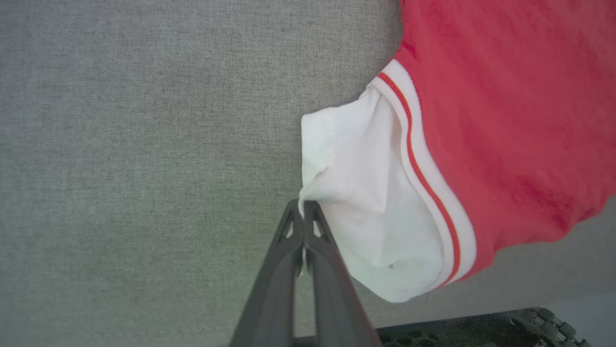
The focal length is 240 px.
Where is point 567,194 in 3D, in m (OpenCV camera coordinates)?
(0.165, 0.018, 0.140)

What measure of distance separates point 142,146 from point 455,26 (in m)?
0.195

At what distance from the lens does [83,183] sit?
0.399 ft

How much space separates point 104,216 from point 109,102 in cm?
6.0

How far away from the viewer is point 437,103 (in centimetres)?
13.1

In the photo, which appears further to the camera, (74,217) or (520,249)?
(520,249)

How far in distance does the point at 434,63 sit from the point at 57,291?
250mm

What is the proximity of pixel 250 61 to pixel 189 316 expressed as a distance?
0.147 meters

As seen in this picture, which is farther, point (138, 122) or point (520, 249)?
point (520, 249)

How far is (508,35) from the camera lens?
0.486ft

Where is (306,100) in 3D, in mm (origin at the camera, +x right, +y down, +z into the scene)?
(0, -37, 134)

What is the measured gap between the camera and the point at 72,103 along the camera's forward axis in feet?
0.397

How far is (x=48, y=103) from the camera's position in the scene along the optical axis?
12.0 cm

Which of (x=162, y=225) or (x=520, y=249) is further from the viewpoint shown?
(x=520, y=249)

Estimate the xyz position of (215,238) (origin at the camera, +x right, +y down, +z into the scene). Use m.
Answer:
(-0.050, 0.040, 0.129)

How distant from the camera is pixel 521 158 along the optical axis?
0.143 m

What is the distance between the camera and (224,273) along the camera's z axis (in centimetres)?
13.1

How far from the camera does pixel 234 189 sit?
13.0 cm

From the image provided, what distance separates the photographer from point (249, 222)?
0.131 meters

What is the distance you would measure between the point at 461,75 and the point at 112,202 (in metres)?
0.212

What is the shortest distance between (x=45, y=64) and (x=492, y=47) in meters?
0.264
